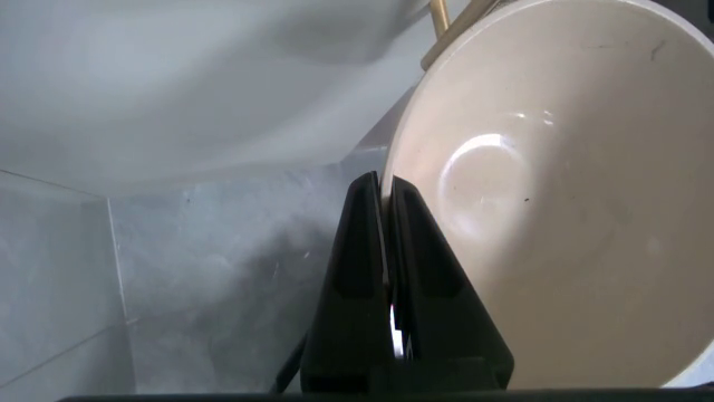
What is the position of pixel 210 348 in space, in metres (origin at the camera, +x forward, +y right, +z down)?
(0.692, -0.280, 0.276)

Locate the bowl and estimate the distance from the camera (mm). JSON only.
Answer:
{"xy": [558, 191], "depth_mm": 183}

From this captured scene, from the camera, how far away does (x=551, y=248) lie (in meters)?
0.18

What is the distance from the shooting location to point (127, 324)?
0.65 meters

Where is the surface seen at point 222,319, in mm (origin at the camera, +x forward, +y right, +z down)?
(701, -259, 223)

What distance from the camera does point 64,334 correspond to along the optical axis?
0.48 m

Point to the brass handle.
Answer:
[438, 13]

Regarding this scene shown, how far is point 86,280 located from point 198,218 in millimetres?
204

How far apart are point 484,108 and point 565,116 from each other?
4.2cm

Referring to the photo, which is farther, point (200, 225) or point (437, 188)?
point (200, 225)

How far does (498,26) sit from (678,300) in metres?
0.14

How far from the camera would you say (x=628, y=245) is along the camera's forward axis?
17.0cm

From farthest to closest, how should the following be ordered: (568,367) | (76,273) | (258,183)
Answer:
(258,183), (76,273), (568,367)

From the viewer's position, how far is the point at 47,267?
0.47 m

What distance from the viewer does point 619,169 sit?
0.17 metres

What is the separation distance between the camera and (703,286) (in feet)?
0.48

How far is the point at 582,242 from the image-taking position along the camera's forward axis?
0.587 feet

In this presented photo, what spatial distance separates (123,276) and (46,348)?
22.3 centimetres

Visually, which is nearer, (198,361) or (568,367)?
(568,367)
